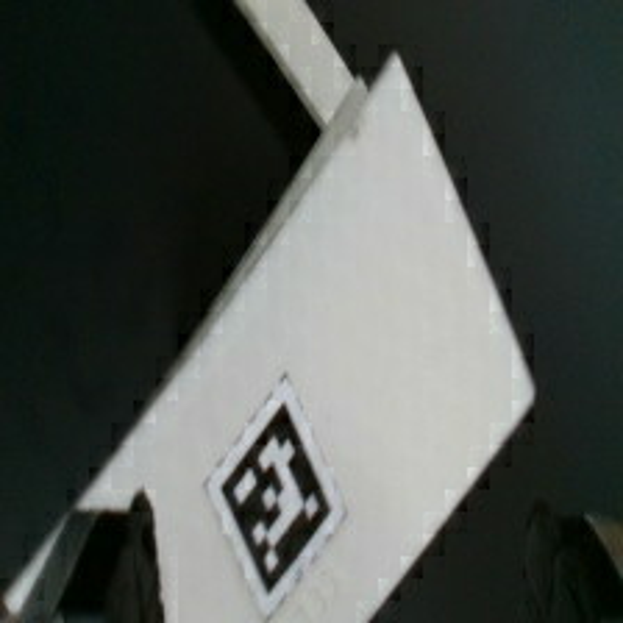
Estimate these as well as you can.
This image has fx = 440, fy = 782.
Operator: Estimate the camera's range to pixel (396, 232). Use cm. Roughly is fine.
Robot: 10
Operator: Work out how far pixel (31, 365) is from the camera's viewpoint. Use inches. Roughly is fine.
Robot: 10
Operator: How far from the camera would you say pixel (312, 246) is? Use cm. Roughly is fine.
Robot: 10
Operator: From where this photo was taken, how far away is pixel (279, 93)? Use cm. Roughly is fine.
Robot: 26
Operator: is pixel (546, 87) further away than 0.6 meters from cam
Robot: no
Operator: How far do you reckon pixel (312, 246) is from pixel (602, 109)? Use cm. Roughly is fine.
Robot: 25
